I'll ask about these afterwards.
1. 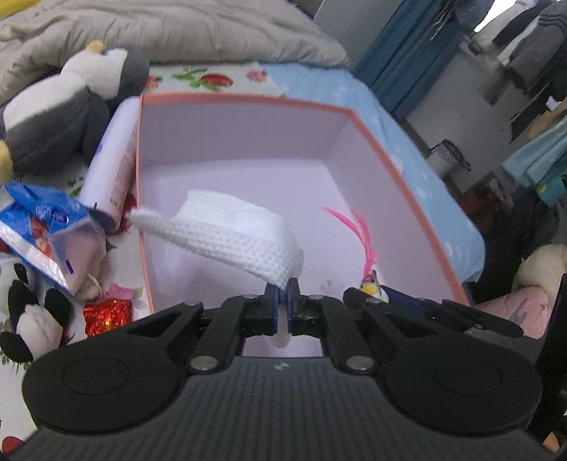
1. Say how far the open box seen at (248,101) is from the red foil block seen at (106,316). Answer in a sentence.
The distance is about 29.1 cm.
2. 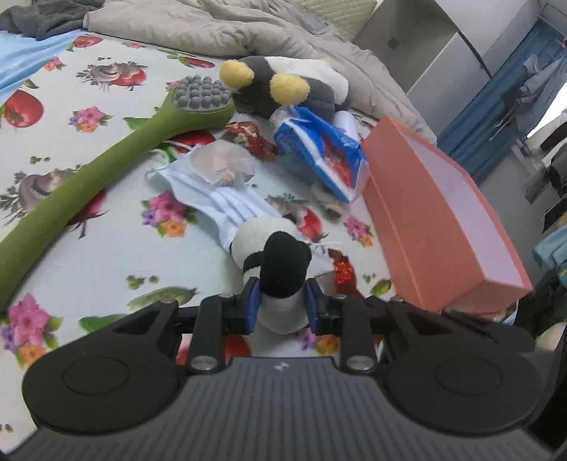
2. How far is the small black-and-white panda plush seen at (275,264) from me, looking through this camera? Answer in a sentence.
I'd say 14.2 cm.
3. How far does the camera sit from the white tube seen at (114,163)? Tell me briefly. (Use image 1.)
Depth: 25.8 cm.
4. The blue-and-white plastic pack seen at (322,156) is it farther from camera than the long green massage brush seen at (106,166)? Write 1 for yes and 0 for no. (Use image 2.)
1
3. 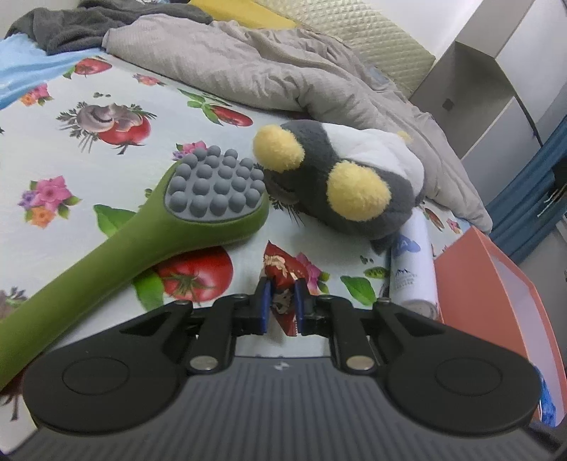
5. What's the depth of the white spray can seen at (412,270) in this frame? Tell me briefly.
Maybe 27.7 cm.
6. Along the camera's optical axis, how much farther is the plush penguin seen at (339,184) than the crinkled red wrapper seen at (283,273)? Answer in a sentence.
Depth difference is 7.2 cm.
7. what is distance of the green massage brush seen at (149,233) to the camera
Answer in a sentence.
It's roughly 17.2 cm from the lens.
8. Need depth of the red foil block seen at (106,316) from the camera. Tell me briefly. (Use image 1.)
Close to 20.8 cm.
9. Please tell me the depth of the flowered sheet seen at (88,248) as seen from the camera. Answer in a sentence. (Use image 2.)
The flowered sheet seen at (88,248) sits about 17.6 cm away.
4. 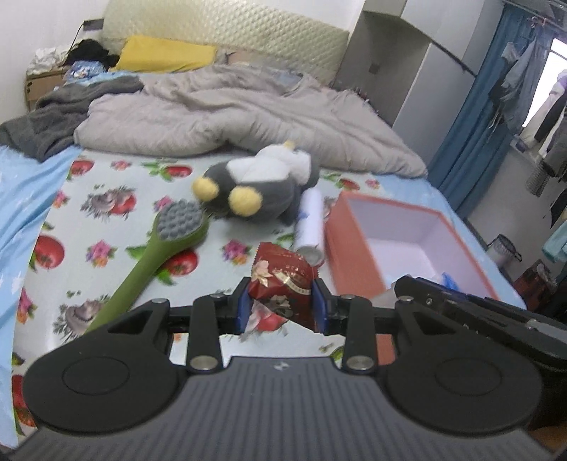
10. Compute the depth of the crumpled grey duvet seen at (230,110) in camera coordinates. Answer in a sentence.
The camera is 70.0 cm from the crumpled grey duvet seen at (230,110).
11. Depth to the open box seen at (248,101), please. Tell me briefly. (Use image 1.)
Close to 30.3 cm.
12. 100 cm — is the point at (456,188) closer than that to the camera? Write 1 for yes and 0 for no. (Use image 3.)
1
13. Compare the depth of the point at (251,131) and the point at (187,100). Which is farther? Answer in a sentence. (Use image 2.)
The point at (251,131) is farther.
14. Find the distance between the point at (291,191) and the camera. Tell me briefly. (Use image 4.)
Around 53.1 cm.
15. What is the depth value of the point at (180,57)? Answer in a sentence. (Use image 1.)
The camera is 46.1 cm from the point at (180,57).
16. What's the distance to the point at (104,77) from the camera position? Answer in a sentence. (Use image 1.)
It's 26.6 cm away.
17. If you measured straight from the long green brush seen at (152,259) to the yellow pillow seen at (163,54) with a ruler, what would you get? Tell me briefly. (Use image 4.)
Estimated: 154.1 cm.
